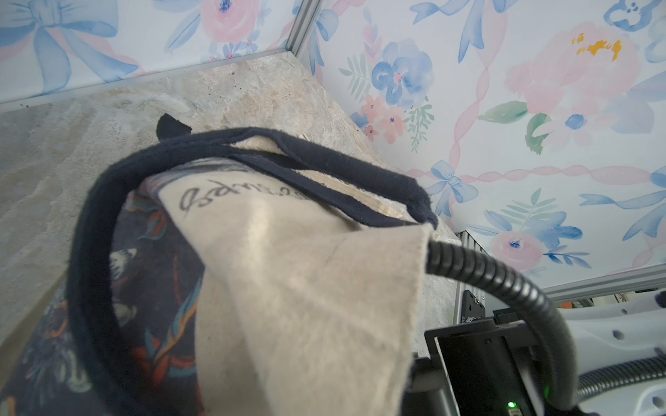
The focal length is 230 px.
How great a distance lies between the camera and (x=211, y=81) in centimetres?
42.8

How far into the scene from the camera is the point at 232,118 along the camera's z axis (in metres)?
0.418

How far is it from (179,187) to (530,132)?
68.3 cm

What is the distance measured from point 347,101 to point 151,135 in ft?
1.628

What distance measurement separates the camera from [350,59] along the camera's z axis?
608 mm

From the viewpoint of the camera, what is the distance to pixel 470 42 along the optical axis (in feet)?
1.595

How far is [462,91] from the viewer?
53.6cm

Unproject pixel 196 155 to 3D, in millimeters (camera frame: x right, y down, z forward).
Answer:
(-58, -23, 103)

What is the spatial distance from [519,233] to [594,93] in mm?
336

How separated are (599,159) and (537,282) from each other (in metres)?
0.367

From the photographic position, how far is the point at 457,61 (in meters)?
0.513

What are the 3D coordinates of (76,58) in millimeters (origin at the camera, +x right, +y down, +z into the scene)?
(-319, -181, 293)

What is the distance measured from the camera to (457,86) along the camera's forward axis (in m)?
0.534

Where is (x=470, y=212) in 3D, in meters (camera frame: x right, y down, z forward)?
(0.409, 0.003, 0.672)

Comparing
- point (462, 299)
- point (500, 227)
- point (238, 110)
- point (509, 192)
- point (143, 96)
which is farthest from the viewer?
point (500, 227)

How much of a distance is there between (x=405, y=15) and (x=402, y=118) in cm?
20.7

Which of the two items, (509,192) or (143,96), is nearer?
(143,96)

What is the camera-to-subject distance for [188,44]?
15.93 inches

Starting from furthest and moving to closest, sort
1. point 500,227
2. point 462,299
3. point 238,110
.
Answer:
point 500,227 > point 462,299 > point 238,110

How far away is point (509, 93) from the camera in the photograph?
49.8 cm

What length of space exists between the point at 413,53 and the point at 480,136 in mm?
246

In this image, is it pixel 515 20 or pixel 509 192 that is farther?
pixel 509 192

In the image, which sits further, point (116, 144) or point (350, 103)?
point (350, 103)
